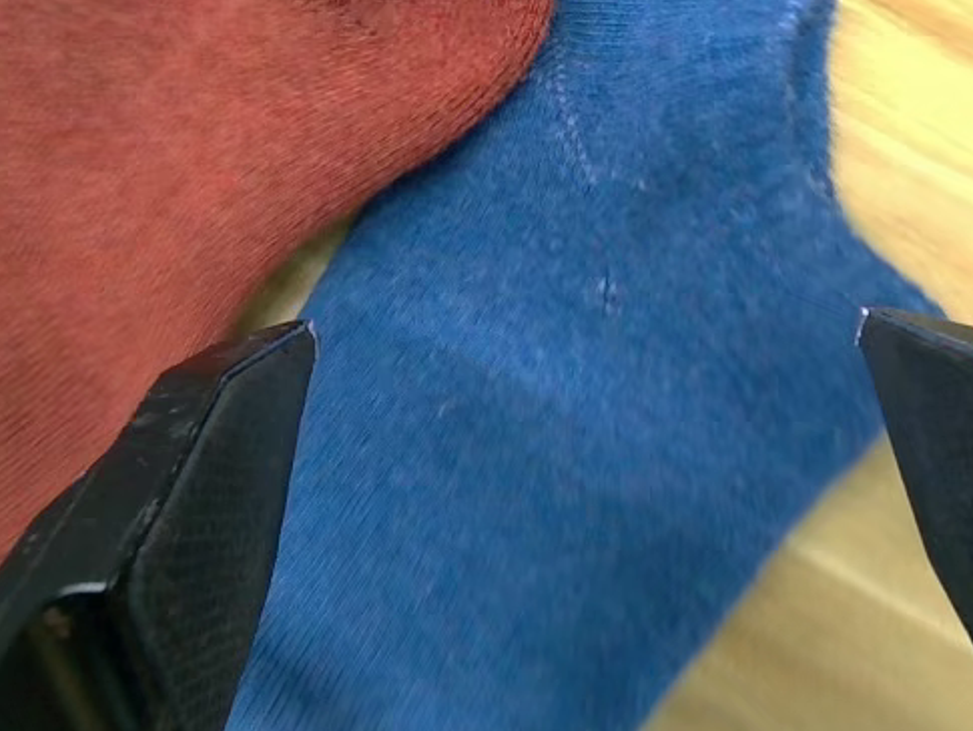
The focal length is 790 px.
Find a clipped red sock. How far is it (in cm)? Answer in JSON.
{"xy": [237, 19], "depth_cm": 13.0}
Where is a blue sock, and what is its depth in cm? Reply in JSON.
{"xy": [590, 386], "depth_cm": 13.0}
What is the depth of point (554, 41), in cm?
13.2
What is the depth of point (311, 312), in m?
0.131
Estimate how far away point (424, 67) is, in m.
0.127
